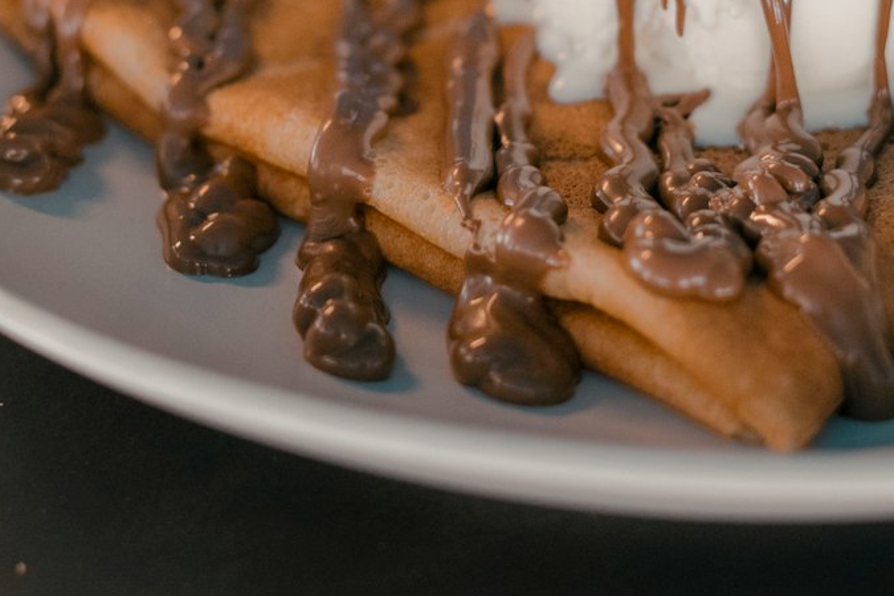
| point x=183, y=306 to the chocolate drip on plate seen at x=515, y=272 straight line | 42 millimetres |
| the chocolate drip on plate seen at x=515, y=272 distance to camera | 300 millimetres |
| distance camera to point x=350, y=130 | 329 millimetres |
| range to point x=526, y=367 | 287 millimetres |
